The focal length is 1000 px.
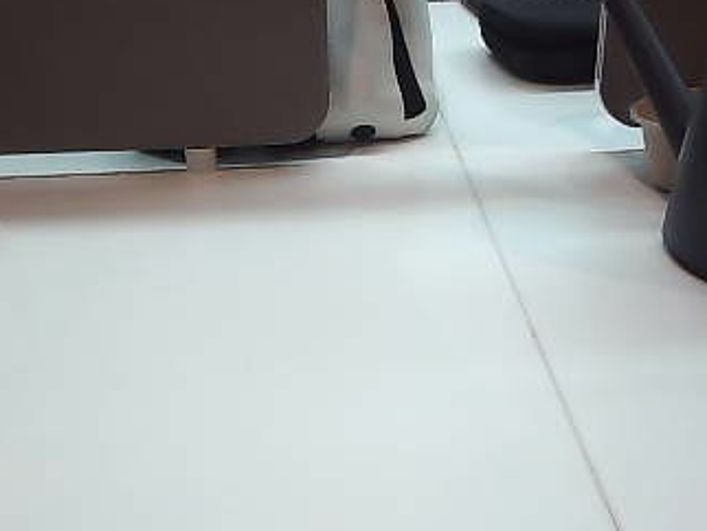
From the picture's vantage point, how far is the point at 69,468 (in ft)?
1.33

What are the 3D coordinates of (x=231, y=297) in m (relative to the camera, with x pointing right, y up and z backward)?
(-0.068, -0.018, -0.553)

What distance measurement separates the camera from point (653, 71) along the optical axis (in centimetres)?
64.5

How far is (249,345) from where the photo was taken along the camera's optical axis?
50.0cm

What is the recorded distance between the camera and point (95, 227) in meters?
0.66

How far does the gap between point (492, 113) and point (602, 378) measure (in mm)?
460

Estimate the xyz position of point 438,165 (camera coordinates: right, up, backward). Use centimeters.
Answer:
(6.3, 7.4, -75.4)

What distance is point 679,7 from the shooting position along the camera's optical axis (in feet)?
2.33

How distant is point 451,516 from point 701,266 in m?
0.26

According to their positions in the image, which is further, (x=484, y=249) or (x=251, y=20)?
(x=251, y=20)

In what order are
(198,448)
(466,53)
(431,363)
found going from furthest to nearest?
1. (466,53)
2. (431,363)
3. (198,448)

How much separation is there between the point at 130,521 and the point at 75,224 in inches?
13.22

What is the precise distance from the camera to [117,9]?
2.306ft

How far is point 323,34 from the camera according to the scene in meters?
0.71

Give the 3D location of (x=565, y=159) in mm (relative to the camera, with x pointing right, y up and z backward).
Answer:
(158, 79, -760)

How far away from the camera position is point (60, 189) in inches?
28.94

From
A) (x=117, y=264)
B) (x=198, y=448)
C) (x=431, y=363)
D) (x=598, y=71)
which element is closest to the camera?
(x=198, y=448)

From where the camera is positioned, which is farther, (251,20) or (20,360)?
(251,20)

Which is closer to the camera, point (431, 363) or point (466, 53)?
point (431, 363)

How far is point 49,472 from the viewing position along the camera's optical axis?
40.2cm

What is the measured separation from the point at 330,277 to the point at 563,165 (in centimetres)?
25.1

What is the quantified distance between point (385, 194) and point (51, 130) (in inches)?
9.91

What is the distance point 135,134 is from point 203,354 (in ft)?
0.97
